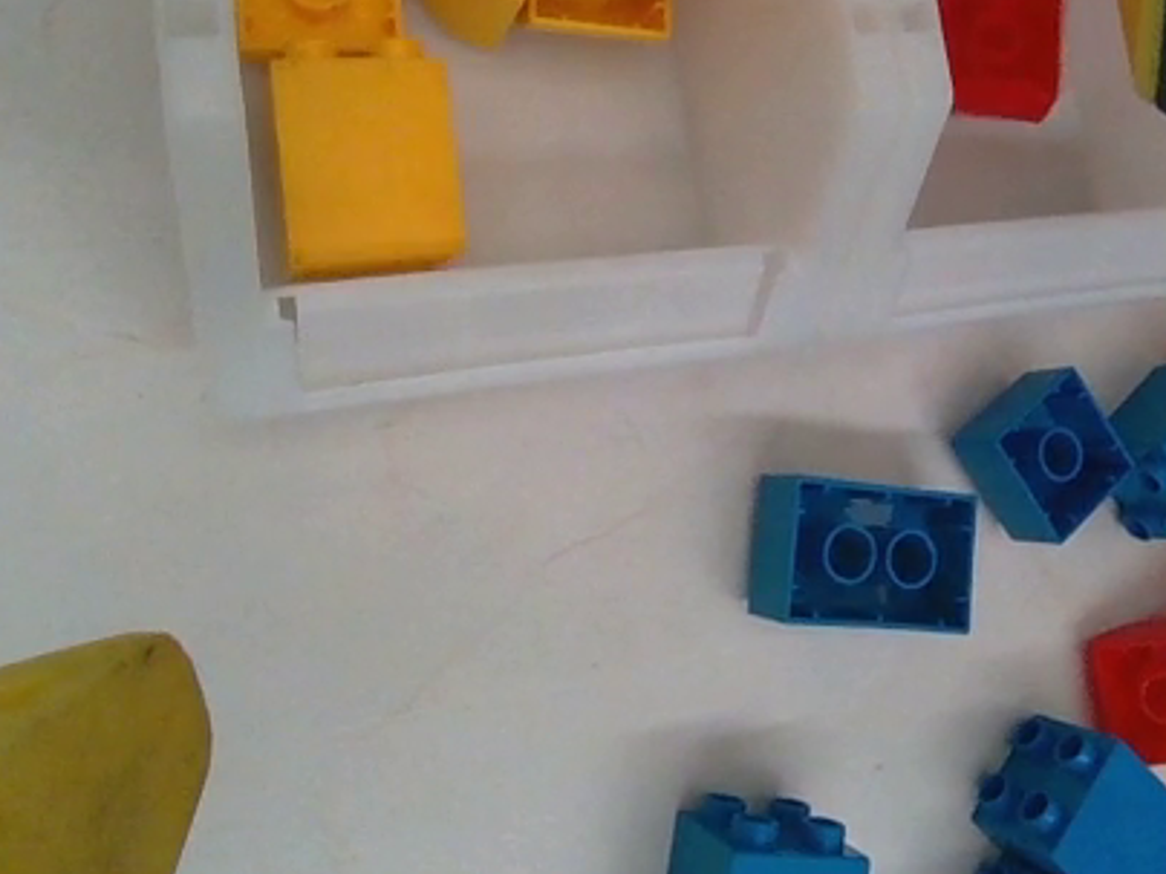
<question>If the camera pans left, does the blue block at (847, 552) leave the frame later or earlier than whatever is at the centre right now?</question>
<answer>earlier</answer>
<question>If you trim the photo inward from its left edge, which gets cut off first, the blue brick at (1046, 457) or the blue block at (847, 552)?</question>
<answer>the blue block</answer>
